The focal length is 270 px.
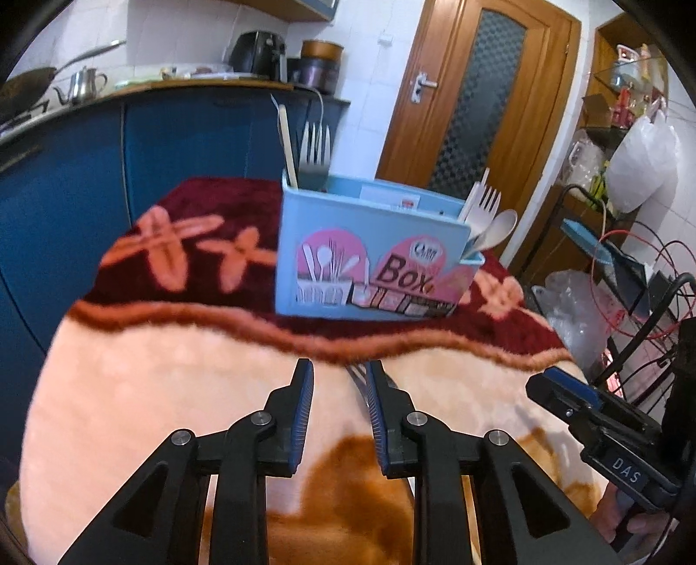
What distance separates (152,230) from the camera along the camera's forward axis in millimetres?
263

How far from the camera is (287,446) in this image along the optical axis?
70mm

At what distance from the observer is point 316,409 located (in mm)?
164

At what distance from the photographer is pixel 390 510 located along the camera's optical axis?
120 mm

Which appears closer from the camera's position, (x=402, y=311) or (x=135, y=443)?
(x=135, y=443)

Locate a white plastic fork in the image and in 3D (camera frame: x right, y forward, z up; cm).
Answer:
(480, 204), at (13.8, 23.1, 9.3)

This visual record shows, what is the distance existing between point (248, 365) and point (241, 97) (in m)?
0.83

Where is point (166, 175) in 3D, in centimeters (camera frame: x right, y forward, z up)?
(-46.1, 54.1, 32.0)

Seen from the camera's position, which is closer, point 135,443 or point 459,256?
point 135,443

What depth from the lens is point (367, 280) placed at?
0.679ft

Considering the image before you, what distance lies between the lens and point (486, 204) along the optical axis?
0.23m

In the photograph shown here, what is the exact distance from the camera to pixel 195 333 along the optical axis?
0.593 feet

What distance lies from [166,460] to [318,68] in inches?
58.53

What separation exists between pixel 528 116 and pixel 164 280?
1576 millimetres

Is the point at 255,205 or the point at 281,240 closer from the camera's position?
the point at 281,240

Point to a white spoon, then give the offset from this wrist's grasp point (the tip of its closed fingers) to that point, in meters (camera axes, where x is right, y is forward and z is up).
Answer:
[500, 228], offset (0.159, 0.101, 0.104)

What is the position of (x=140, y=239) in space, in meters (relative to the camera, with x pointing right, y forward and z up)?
(-0.236, 0.244, 0.068)

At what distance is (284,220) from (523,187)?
1.47 m

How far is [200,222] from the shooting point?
0.966 ft
